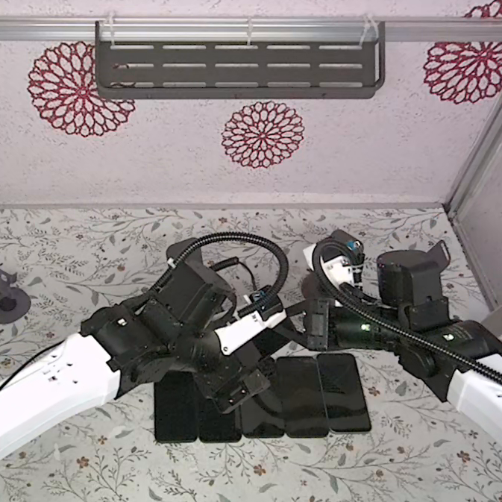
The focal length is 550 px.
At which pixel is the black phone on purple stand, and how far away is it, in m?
(176, 417), 0.923 m
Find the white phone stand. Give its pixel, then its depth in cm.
(498, 321), 91.1 cm
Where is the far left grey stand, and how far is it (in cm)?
(10, 303), 106.4 cm
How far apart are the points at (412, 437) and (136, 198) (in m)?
0.733
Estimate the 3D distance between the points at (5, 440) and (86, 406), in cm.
8.7
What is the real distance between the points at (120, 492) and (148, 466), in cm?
5.7
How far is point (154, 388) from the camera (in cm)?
95.5
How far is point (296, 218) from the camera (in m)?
1.235
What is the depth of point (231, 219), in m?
1.222
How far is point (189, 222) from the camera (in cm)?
122.5
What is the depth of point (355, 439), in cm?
90.9
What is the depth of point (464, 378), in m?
0.543
